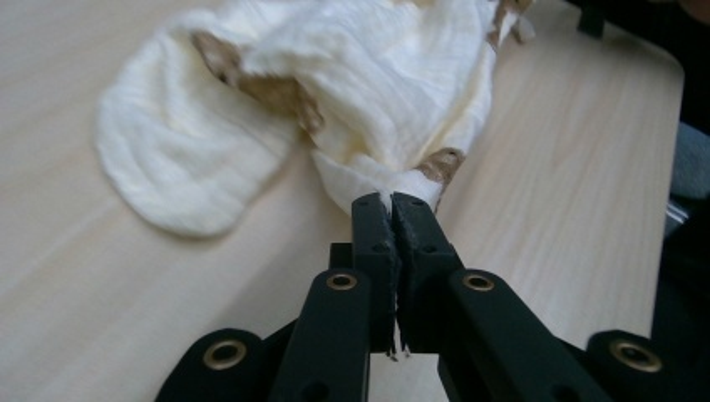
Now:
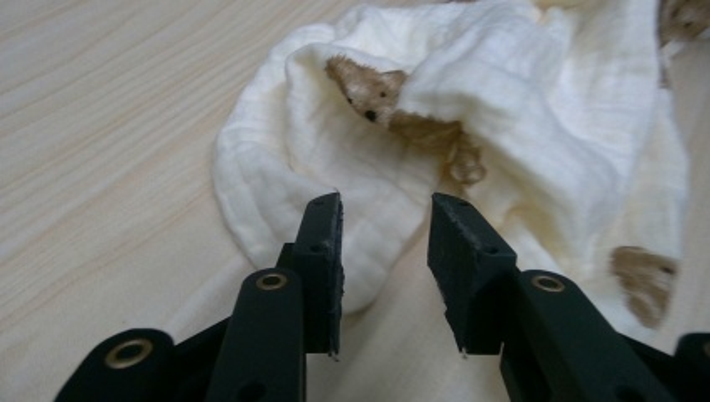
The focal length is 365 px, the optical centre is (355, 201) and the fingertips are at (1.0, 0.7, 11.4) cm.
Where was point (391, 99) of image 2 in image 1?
[237, 64]
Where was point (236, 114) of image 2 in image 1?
[118, 81]
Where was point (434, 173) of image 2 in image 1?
[292, 131]
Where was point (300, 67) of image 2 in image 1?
[173, 41]
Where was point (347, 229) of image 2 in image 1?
[212, 173]
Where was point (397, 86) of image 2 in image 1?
[244, 51]
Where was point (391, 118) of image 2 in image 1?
[237, 78]
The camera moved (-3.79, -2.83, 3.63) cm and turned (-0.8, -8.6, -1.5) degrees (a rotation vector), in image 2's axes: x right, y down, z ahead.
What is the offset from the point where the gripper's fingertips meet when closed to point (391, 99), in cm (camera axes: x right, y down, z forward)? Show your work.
Match in image 1: (237, 64)
Lens distortion: small
Corrected for the turn = (237, 64) rotated by (0.8, 8.6, 1.5) degrees = (298, 61)
Disparity in x = 298 - 391 = -93 px
Pixels from centre = 298 - 355 = -57 px
Depth = (focal length × move right - pixels from centre × move ahead) / disparity = (365 × (-3.79) - (-57) × 3.63) / (-93) = (-1383.35 - (-206.91)) / (-93) = -1176.44 / (-93) = 12.6 cm
Right of the camera = (x - centre x) × depth / focal length = (391 - 355) × 12.6 / 365 = 1.2 cm
Down from the camera = (y - centre y) × depth / focal length = (99 - 201) × 12.6 / 365 = -3.5 cm
From the fingertips = (right, down, depth) - fingertips = (1.2, -3.5, 12.6) - (1.0, 0.7, 11.4) = (0.2, -4.2, 1.2) cm
Between the fingers? no
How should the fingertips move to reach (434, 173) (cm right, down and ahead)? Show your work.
Match in image 1: (292, 131)
Lens distortion: small
Corrected for the turn = (292, 131) rotated by (0.8, 8.6, 1.5) degrees = (349, 126)
Disparity in x = 349 - 434 = -85 px
Pixels from centre = 349 - 355 = -6 px
Depth = (focal length × move right - pixels from centre × move ahead) / disparity = (365 × (-3.79) - (-6) × 3.63) / (-85) = (-1383.35 - (-21.78)) / (-85) = -1361.57 / (-85) = 16.0 cm
Right of the camera = (x - centre x) × depth / focal length = (434 - 355) × 16.0 / 365 = 3.5 cm
Down from the camera = (y - centre y) × depth / focal length = (173 - 201) × 16.0 / 365 = -1.2 cm
From the fingertips = (right, down, depth) - fingertips = (3.5, -1.2, 16.0) - (1.0, 0.7, 11.4) = (2.5, -1.9, 4.6) cm
Between the fingers? no
